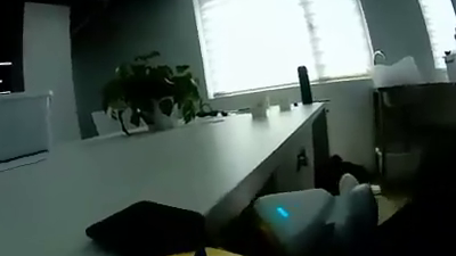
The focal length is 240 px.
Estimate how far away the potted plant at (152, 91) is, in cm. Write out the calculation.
Real span ~ 39.6 cm
Endpoints: (102, 106), (194, 79)
Span in the image = sqrt((194 - 102)**2 + (106 - 79)**2) = 96 px
Depth = focal length * real span / span in the image = 240 * 39.6 / 96 = 99.0 cm
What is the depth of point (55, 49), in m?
2.634
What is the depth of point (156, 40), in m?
2.845
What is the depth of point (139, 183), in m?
0.236
